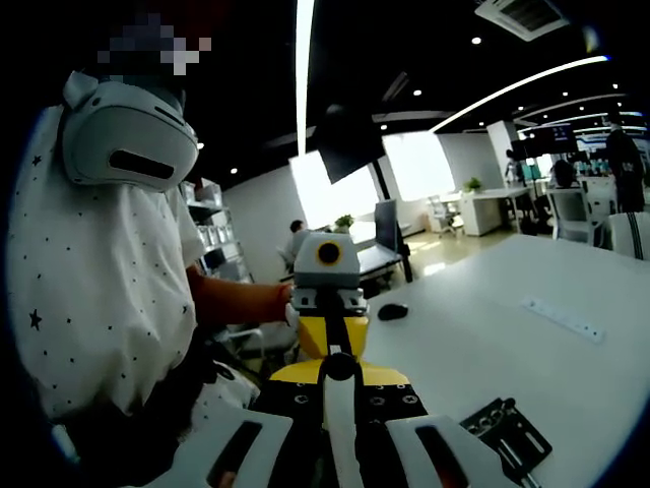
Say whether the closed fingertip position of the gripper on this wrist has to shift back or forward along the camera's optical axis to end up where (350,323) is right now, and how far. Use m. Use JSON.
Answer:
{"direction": "forward", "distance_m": 0.053}

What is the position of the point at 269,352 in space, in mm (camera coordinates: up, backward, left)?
(-635, -1329, 448)

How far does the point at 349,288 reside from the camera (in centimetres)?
24.4

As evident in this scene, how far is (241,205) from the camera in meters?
4.155

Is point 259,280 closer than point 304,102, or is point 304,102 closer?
point 304,102

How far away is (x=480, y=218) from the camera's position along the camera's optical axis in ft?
10.315

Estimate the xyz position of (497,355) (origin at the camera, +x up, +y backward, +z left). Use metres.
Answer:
(-0.207, -0.333, -0.349)

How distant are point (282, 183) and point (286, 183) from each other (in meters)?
0.086

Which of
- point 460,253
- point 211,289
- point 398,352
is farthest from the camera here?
point 460,253

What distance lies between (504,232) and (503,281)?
11.383ft

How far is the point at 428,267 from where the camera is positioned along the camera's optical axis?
2.786 metres

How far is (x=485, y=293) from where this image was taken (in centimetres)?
56.7

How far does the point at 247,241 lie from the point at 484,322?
443.5cm

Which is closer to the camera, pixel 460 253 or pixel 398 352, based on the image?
pixel 398 352

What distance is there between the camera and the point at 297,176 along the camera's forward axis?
13.668 feet

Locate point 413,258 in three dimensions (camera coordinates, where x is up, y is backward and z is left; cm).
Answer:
(0.8, -335.5, -128.1)

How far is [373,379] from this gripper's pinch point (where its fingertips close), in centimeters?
4.3

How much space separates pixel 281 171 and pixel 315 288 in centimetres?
444.5

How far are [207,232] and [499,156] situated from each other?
260.58 inches

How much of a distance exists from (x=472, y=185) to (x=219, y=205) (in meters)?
4.491

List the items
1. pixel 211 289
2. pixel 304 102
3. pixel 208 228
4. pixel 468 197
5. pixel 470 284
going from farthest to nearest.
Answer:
pixel 468 197 → pixel 304 102 → pixel 208 228 → pixel 470 284 → pixel 211 289

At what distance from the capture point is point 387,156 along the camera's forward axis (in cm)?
439.2

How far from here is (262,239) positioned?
4.264 metres

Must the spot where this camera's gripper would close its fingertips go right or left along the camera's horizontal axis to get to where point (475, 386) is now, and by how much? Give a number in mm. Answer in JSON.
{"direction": "right", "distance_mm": 262}

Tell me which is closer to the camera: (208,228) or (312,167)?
(208,228)

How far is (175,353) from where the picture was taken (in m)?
0.159

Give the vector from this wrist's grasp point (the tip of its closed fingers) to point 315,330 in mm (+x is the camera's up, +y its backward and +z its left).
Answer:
(4, -40, 20)
